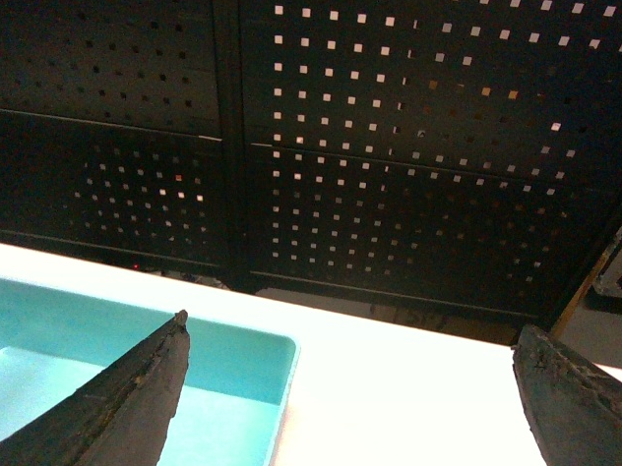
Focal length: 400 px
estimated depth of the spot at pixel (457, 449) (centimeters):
35
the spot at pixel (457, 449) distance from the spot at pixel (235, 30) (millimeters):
575
